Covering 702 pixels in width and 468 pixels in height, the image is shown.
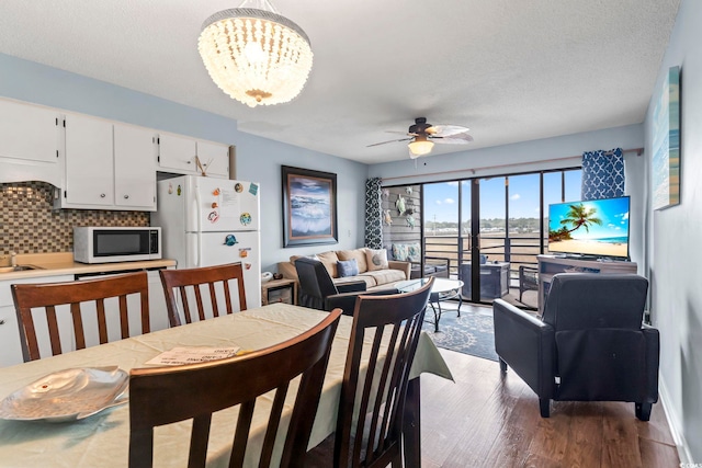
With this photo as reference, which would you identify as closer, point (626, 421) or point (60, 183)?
point (626, 421)

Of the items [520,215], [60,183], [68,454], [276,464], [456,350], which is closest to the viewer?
[68,454]

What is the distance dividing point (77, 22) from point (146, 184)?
1.40 metres

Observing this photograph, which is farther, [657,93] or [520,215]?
[520,215]

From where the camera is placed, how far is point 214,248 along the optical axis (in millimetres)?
3168

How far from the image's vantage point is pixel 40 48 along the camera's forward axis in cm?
238

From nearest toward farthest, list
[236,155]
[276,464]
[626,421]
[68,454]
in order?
[68,454] → [276,464] → [626,421] → [236,155]

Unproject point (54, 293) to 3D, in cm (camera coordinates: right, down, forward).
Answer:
(-121, 24, 139)

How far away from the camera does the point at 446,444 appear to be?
6.40 ft

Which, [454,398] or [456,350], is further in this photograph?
[456,350]

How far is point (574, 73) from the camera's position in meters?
2.78

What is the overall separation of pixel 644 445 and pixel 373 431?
1.81 m

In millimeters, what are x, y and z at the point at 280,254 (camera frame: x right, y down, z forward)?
(-1010, 298, 4855)

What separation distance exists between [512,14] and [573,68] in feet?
3.42

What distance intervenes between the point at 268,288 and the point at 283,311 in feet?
7.79

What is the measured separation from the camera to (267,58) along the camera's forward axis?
132 centimetres

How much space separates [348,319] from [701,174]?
1.74m

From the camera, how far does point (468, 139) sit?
373cm

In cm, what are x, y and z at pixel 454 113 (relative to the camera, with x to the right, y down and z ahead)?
(112, -130, 367)

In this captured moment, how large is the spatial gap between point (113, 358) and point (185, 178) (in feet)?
7.00

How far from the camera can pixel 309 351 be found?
69 cm

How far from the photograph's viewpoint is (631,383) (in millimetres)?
2080

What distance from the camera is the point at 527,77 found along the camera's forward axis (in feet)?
9.27
